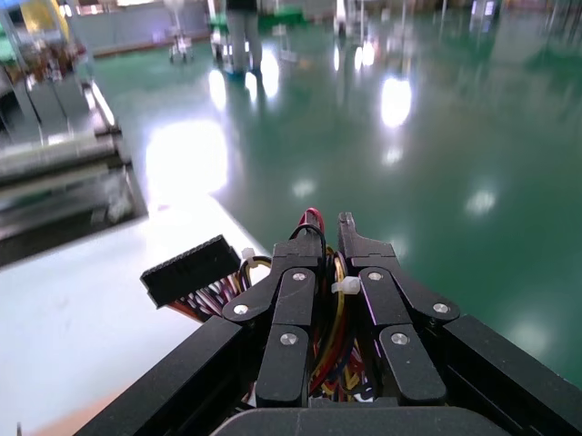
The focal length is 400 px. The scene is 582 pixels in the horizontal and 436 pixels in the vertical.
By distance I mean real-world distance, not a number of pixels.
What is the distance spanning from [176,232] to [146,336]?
342 mm

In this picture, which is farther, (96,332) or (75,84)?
(75,84)

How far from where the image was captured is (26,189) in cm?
125.3

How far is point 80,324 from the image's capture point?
81.4cm

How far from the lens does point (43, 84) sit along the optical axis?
1592mm

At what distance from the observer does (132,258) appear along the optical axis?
3.221ft

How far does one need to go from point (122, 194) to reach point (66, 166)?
1.889 ft

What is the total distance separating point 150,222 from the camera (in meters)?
1.111

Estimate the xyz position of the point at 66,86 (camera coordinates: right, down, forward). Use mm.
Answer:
(-913, -536, 1638)

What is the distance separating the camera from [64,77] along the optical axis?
165.2 centimetres

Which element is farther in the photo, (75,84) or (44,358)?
(75,84)

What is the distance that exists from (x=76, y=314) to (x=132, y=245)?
233 mm

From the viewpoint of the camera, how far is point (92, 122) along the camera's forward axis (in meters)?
1.446

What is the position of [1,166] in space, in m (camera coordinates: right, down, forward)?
(-0.868, -0.154, 1.206)

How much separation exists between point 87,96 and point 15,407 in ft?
4.520

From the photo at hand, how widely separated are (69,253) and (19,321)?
0.728 ft

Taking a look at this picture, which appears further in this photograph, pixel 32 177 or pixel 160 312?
pixel 32 177

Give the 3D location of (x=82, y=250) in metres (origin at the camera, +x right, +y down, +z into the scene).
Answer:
(-0.535, 0.083, 1.028)

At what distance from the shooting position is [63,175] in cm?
128.8

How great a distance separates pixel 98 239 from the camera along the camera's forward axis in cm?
105.8

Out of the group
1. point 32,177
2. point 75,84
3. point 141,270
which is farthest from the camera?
point 75,84

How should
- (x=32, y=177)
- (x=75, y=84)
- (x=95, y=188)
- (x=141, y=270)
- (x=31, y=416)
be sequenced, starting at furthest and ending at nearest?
(x=95, y=188) > (x=75, y=84) > (x=32, y=177) > (x=141, y=270) > (x=31, y=416)

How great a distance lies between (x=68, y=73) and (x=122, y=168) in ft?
2.030
